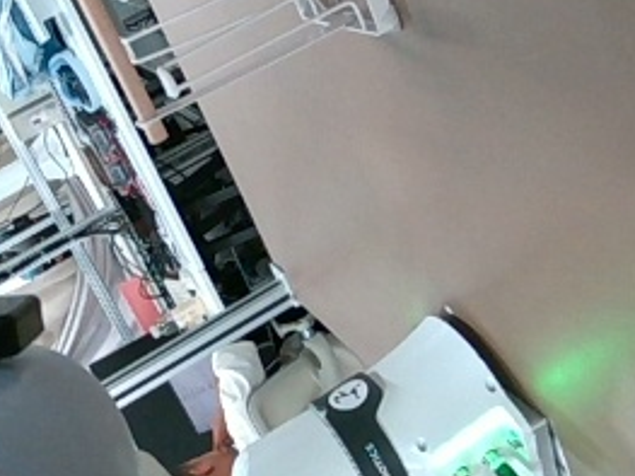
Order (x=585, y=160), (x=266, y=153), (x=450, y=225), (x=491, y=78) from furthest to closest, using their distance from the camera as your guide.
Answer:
(x=266, y=153)
(x=450, y=225)
(x=491, y=78)
(x=585, y=160)

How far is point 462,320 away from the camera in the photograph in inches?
34.54

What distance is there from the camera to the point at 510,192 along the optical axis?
0.64 metres

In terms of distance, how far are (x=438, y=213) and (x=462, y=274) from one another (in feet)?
0.21

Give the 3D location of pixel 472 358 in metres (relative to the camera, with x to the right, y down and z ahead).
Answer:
(0.132, 0.105, 0.838)

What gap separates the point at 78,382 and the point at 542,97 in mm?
413

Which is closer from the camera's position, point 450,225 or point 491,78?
point 491,78

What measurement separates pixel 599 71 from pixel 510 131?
118 mm

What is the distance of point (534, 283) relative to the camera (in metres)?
0.69

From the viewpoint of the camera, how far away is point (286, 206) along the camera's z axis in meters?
1.30

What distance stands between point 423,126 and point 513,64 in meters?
0.17

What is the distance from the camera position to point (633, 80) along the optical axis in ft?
1.52

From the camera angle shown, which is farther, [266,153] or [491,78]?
[266,153]

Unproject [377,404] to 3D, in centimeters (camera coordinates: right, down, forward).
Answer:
(5.2, 15.0, 85.6)

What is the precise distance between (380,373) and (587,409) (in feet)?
0.71

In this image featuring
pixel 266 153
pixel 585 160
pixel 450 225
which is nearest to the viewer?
pixel 585 160

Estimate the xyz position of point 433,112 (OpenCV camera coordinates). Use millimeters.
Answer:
(81, -90, 685)

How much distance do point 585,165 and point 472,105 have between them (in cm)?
10.7

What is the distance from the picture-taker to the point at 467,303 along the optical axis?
84.0cm

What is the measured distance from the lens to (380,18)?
657 millimetres

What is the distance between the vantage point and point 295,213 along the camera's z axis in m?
1.25

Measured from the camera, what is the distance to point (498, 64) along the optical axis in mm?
564

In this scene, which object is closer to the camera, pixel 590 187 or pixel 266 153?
pixel 590 187
